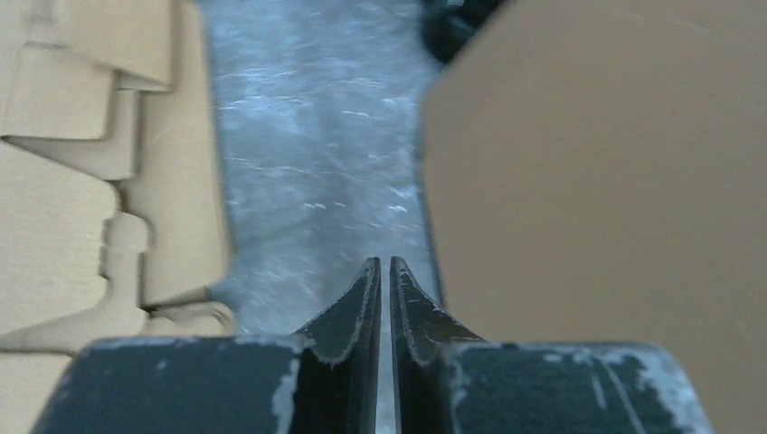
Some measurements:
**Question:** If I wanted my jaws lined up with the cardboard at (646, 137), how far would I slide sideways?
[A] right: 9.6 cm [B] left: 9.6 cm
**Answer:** A

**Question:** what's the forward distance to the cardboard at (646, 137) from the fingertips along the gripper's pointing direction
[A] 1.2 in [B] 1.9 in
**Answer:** A

